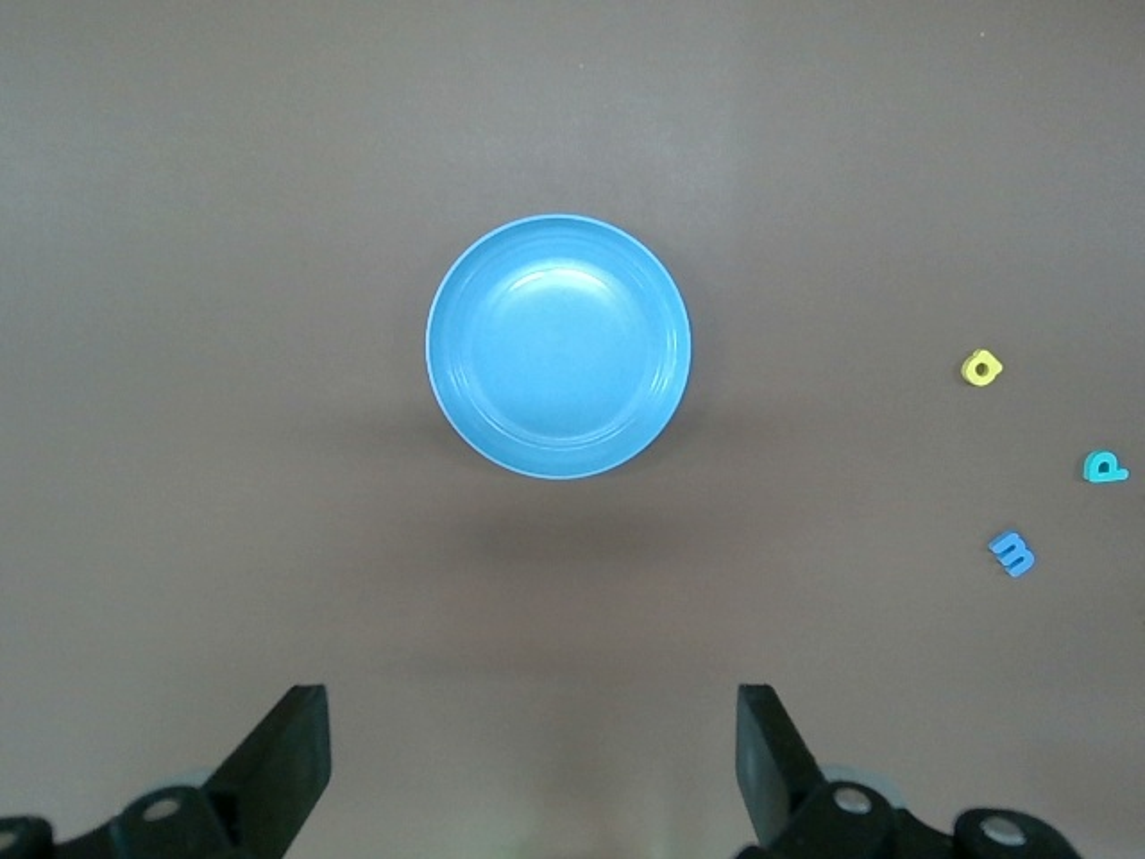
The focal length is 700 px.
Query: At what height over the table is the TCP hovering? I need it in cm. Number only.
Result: 39.7
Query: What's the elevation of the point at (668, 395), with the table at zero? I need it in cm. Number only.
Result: 2.0
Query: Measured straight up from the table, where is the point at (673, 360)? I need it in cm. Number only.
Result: 1.7
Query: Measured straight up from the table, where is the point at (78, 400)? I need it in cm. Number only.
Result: 0.0
